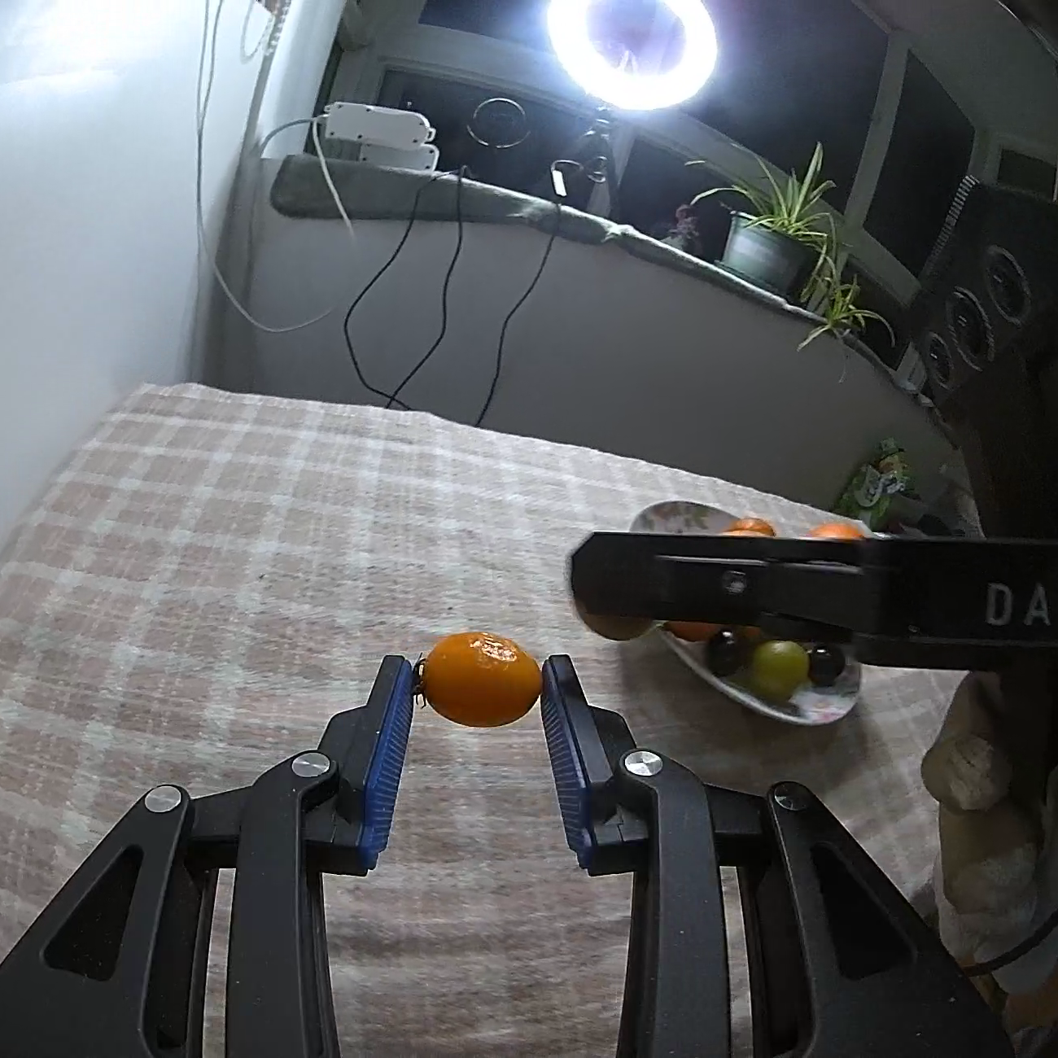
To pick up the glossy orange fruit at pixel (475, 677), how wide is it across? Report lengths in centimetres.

Looks like 2.9 cm.

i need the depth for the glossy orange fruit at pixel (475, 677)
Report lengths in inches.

Its depth is about 4.4 in.

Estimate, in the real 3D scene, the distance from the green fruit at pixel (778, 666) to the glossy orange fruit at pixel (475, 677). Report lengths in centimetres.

That's roughly 17.9 cm.

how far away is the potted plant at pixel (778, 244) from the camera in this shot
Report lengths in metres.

Approximately 0.581 m.

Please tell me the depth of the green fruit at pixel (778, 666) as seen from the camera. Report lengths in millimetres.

Approximately 208 mm.

